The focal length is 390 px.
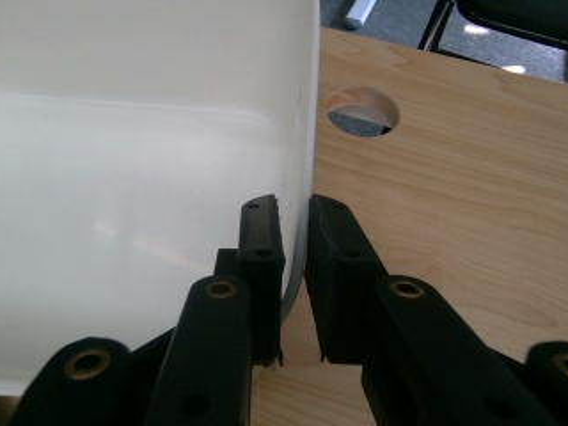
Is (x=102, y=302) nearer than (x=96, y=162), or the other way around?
(x=102, y=302)

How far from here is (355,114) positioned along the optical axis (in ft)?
0.91

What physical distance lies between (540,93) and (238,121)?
8.56 inches

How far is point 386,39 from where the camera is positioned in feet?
4.48

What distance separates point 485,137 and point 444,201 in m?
0.07

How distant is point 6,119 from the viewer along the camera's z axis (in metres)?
0.24

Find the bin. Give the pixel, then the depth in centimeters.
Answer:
(98, 54), 22.9 centimeters

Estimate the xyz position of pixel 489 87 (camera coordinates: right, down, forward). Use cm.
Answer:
(14.7, -9.0, 29.0)

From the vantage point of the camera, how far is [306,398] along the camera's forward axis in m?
0.17

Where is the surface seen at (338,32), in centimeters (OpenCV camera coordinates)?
(4.4, -14.7, 31.9)

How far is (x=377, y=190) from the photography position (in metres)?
0.23

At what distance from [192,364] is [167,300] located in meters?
0.14

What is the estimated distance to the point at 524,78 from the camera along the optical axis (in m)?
0.30

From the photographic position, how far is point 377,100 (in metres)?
0.28

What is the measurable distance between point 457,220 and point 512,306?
0.167 ft

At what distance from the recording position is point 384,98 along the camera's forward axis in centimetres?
28.0

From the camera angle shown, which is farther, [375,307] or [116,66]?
[116,66]
